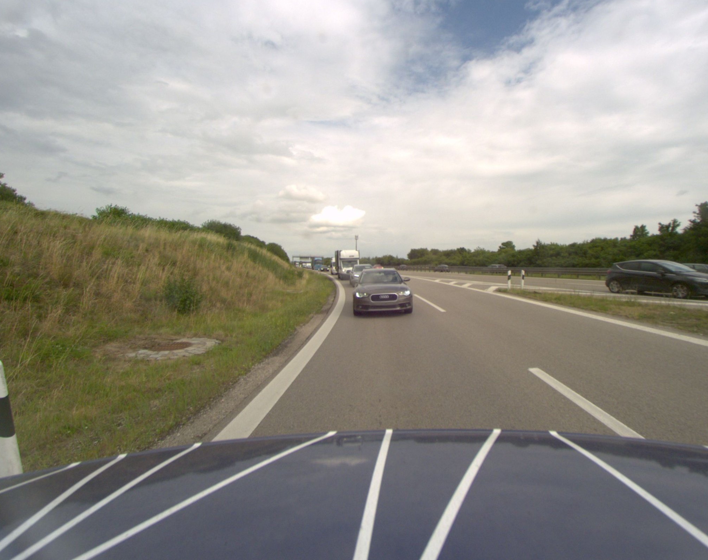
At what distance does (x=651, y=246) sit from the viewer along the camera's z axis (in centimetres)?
3558

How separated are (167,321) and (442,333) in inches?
294

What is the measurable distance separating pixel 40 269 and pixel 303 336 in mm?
6398

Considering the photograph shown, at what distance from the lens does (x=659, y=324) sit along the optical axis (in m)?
6.95

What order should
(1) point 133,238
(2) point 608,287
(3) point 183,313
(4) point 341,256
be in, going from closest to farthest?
(3) point 183,313 → (2) point 608,287 → (1) point 133,238 → (4) point 341,256

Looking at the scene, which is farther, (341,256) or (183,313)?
(341,256)

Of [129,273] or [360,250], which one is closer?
[129,273]

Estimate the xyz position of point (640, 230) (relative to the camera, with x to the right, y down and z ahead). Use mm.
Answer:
(39587, -6782, 39383)

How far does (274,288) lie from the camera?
20.6 metres

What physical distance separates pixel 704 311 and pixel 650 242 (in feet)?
129

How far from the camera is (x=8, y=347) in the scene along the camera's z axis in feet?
19.3

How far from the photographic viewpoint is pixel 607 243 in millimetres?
42343

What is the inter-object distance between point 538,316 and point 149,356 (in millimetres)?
9780

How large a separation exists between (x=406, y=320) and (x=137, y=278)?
853 cm

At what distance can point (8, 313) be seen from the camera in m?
6.64

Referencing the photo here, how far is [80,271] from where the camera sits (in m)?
9.53

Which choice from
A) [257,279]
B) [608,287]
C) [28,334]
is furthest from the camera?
[257,279]

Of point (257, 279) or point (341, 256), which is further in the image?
point (341, 256)

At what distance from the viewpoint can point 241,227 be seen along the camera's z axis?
241 ft

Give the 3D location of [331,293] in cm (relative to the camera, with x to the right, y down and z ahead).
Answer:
(-121, 82, 1966)

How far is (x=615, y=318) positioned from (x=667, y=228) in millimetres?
43047

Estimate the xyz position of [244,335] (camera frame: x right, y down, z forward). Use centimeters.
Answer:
(-263, 136, 829)

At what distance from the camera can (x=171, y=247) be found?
53.7ft
